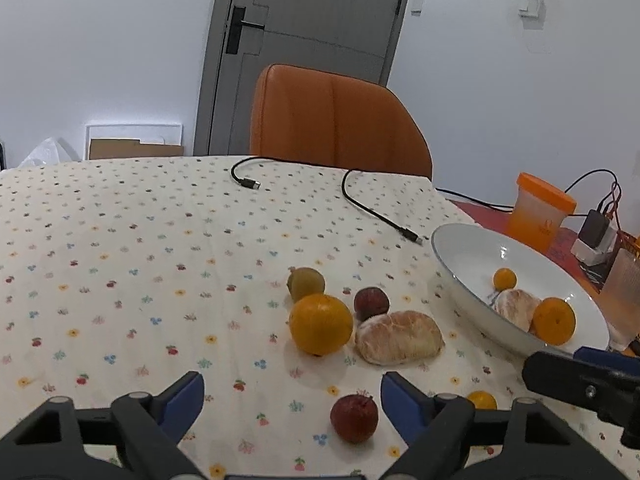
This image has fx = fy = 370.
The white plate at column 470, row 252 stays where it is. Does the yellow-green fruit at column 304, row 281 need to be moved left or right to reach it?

right

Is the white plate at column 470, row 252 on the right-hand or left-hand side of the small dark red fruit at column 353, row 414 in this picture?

right

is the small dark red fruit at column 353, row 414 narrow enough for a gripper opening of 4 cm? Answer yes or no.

yes

